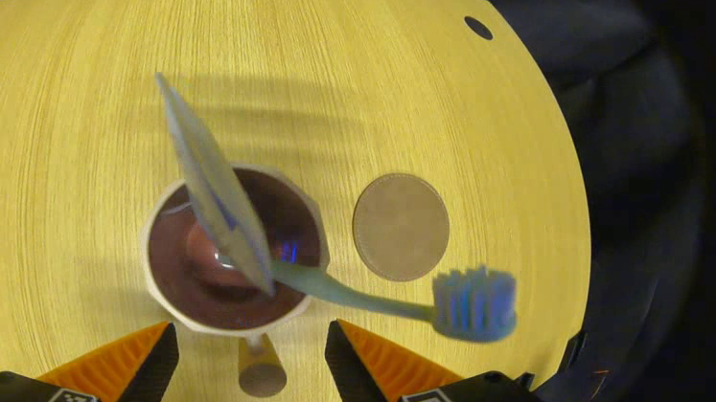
1. What's the z-distance of the spot at pixel (155, 91) from the camera?
16.5 centimetres.
2. What distance separates the spot at pixel (56, 314) from the spot at pixel (351, 313)?
20.5 centimetres.
3. From the camera, how far is the spot at pixel (405, 236)?
22.7 centimetres.
4. How long would a straight line from the spot at pixel (230, 355) to the spot at pixel (92, 31) be?
31.8 centimetres.
5. Of the spot at pixel (56, 314) and the spot at pixel (279, 55), which has the smaller depth?
The spot at pixel (56, 314).
6. From where this photo was taken, how far away is the spot at pixel (230, 355)?
16.2 centimetres.
7. I'd like the distance from the camera to the spot at pixel (351, 313).
20.1 centimetres.
8. How far do you reckon the spot at pixel (405, 236) is from the spot at pixel (155, 91)?
21.6 centimetres.
